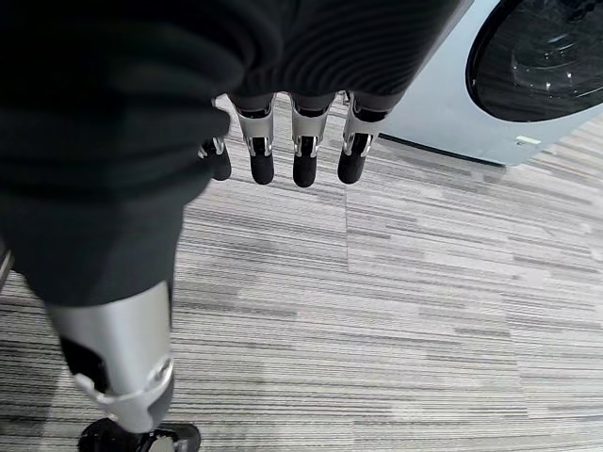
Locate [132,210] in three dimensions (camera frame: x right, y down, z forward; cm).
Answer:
(-2.6, -0.5, 5.0)

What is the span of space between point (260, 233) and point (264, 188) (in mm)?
122

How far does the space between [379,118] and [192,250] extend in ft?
1.888

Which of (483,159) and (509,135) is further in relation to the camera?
(483,159)

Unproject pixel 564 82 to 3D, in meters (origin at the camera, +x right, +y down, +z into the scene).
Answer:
(0.653, -0.370, 0.680)

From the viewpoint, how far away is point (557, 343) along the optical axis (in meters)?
0.782

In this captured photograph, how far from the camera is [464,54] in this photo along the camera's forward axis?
2.181 feet

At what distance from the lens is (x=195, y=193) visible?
6.7cm

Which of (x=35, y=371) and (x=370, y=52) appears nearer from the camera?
(x=370, y=52)

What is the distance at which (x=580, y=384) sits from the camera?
75.1 cm

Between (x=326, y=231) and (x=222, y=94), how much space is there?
680mm

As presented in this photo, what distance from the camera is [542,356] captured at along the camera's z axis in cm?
75.4

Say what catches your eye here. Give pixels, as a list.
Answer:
- pale appliance (509, 85)
- striped floor (424, 301)

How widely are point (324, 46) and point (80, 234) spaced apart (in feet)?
0.201

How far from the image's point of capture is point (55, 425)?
0.480 meters

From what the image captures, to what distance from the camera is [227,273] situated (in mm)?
634

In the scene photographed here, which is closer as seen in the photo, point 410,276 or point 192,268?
point 192,268

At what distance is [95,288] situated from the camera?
0.167 feet
